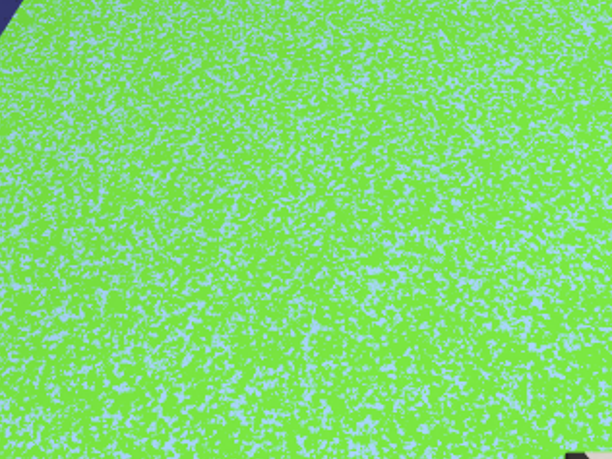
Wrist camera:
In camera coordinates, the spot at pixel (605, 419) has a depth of 15.0 cm.
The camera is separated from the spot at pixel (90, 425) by 15.9 cm.
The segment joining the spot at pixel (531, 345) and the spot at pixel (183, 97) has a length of 10.1 cm.
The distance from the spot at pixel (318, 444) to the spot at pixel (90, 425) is 4.3 cm.
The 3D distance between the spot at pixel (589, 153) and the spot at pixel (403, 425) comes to 7.5 cm.
